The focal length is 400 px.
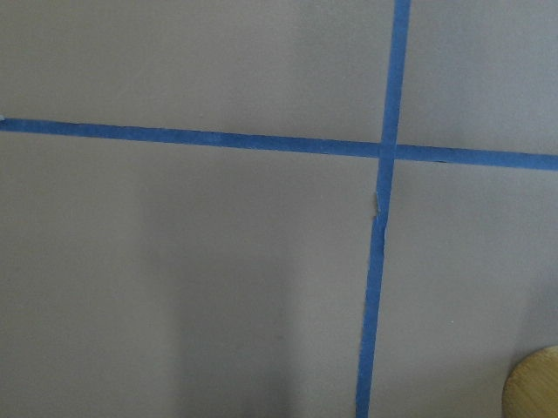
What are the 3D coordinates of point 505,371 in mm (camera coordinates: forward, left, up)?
(275, -154, -112)

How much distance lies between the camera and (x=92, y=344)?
1.000 ft

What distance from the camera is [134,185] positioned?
292mm

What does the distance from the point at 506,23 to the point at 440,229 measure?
0.139 metres

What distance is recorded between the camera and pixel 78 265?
0.989ft

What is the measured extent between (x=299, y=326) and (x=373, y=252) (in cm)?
7.5

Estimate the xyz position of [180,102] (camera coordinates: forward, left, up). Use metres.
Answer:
(0.284, 0.071, 0.074)

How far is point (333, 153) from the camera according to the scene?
27.6 centimetres

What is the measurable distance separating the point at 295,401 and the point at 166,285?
12.5 cm

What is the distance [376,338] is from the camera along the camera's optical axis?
0.283 m

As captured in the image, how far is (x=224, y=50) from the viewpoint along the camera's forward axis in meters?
0.278

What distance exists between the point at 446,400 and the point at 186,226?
22.0 cm

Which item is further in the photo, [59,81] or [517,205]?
[59,81]

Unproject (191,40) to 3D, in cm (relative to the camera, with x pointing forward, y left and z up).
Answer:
(28.0, 6.2, 11.7)

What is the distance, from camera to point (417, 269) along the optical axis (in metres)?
0.276

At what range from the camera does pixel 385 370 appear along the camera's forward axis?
283mm

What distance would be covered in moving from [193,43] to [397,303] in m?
0.229

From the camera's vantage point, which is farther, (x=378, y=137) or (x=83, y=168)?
(x=83, y=168)

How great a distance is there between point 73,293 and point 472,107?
313 mm

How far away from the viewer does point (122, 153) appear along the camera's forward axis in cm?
29.1

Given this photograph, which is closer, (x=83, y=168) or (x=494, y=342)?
(x=494, y=342)
